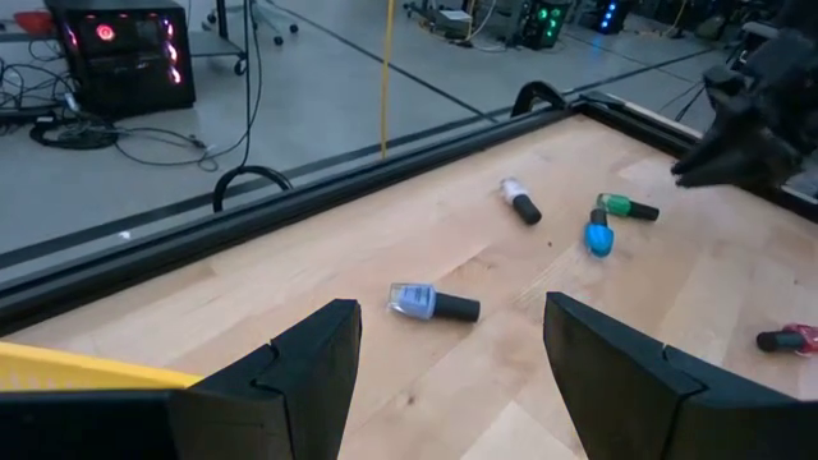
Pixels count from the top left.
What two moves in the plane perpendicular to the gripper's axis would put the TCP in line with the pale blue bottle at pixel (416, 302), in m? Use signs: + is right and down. (-0.008, 0.083)
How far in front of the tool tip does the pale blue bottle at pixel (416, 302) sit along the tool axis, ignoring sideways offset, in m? 0.151
